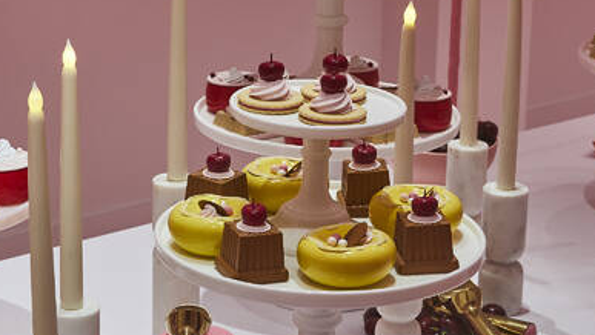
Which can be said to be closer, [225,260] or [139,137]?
[225,260]

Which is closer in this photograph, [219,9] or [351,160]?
[351,160]

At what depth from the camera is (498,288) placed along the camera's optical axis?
7.37 ft

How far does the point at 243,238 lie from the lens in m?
1.60

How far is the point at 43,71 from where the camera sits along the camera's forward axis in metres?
3.15

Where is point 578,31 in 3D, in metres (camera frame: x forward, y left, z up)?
(4.33, -0.82, 0.40)

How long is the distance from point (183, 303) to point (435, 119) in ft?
1.71

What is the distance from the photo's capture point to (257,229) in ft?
5.31

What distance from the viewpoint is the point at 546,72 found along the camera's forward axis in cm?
432

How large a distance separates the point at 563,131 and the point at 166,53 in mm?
913

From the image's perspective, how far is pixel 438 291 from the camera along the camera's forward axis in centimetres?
166

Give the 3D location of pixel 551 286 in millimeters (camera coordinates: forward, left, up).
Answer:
(2384, -407, -191)

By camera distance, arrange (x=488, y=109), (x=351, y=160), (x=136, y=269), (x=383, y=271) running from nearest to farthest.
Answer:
(x=383, y=271) → (x=351, y=160) → (x=136, y=269) → (x=488, y=109)

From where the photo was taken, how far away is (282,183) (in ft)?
6.12

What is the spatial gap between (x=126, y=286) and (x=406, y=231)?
0.75 meters

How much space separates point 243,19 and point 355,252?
6.44 ft

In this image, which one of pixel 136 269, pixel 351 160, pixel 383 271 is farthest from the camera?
pixel 136 269

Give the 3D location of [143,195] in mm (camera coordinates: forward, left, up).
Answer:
(3459, 362, -67)

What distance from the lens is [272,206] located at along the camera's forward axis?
1869 millimetres

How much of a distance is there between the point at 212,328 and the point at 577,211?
102 centimetres

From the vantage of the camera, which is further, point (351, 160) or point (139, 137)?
point (139, 137)

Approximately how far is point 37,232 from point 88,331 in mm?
202

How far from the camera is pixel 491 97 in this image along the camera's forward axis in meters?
3.92
